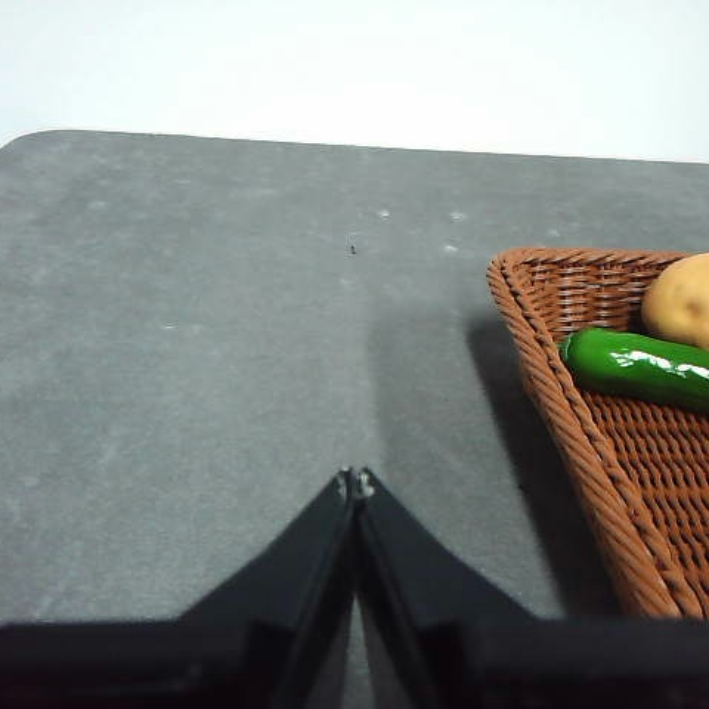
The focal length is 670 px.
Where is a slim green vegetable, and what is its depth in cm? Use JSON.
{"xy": [607, 362], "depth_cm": 33.4}
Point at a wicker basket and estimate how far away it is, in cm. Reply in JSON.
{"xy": [700, 508], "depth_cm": 28.2}
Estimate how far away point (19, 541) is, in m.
0.260
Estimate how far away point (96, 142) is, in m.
0.687
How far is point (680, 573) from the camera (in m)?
0.191
